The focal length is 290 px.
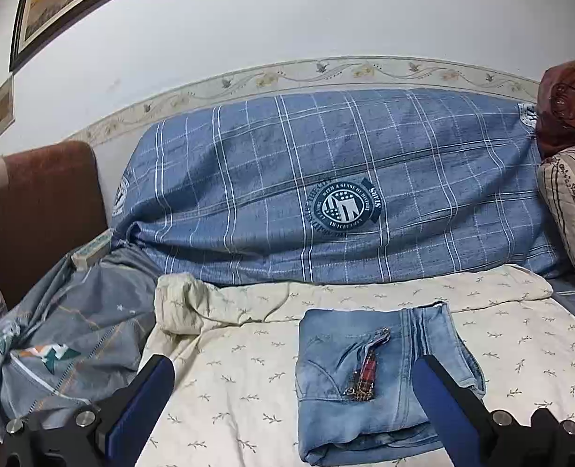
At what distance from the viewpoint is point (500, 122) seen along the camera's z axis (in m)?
0.54

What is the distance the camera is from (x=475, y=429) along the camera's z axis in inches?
2.08

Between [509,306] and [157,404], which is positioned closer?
[157,404]

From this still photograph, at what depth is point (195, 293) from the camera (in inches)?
20.13

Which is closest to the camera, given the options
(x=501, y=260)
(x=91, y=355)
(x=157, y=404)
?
(x=157, y=404)

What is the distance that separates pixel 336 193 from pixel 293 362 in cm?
35.7

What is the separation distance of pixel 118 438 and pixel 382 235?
0.55 metres

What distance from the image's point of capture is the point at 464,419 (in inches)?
2.32

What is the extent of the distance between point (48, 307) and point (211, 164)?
459 millimetres

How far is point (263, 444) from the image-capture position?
0.26 metres

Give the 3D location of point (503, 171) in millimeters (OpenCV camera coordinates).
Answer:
(488, -163, 515)

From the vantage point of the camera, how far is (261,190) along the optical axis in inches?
24.71

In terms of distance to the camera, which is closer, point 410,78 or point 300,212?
point 300,212

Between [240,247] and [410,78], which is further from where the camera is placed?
[410,78]

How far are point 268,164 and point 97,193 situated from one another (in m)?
0.77

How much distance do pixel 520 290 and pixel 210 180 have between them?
27.25 inches

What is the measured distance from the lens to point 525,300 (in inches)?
15.54

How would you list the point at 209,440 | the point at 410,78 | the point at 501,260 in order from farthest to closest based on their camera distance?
1. the point at 410,78
2. the point at 501,260
3. the point at 209,440

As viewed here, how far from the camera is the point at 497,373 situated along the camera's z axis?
0.929ft

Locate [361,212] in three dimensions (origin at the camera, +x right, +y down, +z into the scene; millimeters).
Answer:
(148, -45, 570)

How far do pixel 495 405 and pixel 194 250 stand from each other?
61.1 cm

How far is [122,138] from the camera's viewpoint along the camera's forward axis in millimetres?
911

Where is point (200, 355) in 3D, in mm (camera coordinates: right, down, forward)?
(-151, 203, 443)
